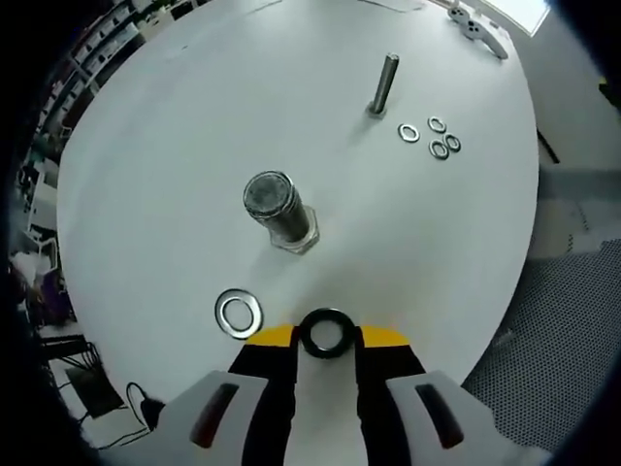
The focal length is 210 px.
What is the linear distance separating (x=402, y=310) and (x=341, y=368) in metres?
0.06

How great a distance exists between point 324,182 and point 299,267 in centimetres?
5.9

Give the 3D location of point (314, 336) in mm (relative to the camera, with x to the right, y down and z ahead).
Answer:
(-5, 64, 121)

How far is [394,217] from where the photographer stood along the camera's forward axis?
13.2cm

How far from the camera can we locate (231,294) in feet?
0.41

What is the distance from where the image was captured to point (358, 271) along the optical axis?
0.417 ft

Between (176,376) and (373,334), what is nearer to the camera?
(373,334)

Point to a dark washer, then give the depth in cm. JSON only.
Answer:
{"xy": [327, 332], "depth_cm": 12.1}

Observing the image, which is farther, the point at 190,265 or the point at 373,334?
the point at 190,265

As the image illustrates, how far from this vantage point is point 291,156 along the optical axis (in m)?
0.14

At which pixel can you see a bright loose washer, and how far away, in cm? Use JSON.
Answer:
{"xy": [239, 314], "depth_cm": 12.3}

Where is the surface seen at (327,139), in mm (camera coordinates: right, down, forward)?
(3, -72, 141)

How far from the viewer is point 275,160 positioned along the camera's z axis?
0.454 feet

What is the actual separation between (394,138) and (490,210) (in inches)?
4.11

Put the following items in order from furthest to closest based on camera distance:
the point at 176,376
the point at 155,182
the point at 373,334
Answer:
the point at 155,182, the point at 176,376, the point at 373,334

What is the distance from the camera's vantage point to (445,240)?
0.425 feet

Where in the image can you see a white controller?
(477, 29)

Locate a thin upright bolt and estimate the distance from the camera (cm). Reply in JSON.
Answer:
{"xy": [381, 84], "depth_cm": 11.1}

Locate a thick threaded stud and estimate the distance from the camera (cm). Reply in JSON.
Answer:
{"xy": [278, 210], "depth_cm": 6.6}

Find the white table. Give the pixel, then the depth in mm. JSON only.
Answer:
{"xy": [175, 174], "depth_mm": 139}

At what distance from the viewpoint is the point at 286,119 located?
0.473 feet

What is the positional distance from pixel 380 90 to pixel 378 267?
0.12m

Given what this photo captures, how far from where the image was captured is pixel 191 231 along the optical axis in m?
0.13
